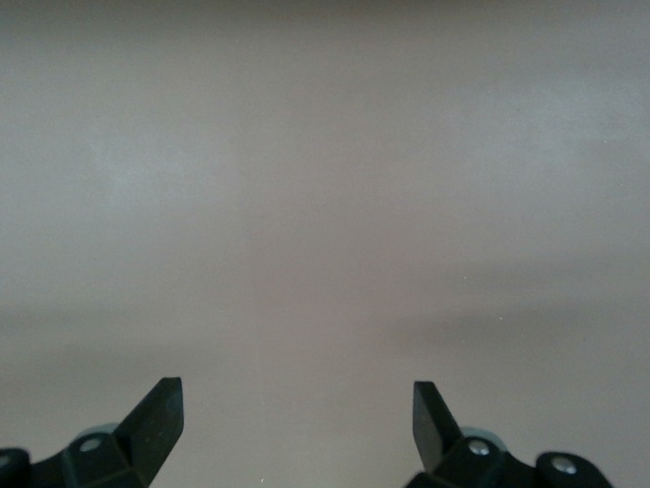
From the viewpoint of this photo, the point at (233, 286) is 0.556 m away.
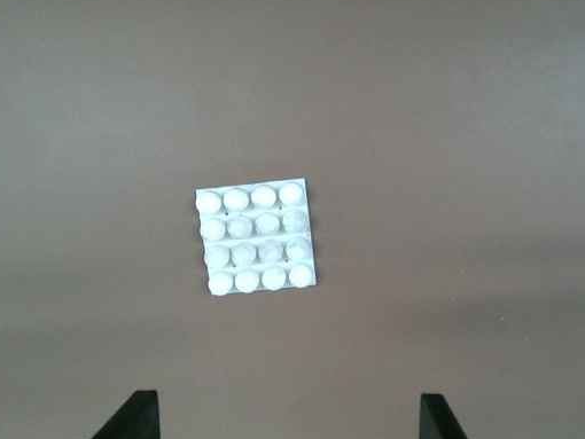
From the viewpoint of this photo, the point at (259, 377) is 0.556 m away.
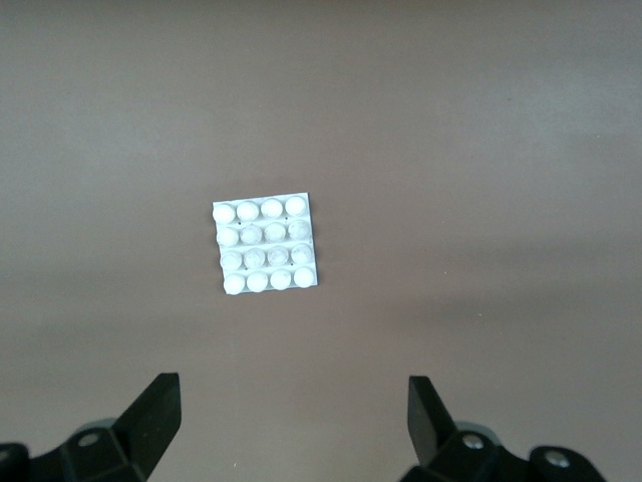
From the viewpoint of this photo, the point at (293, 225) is 0.514 m away.
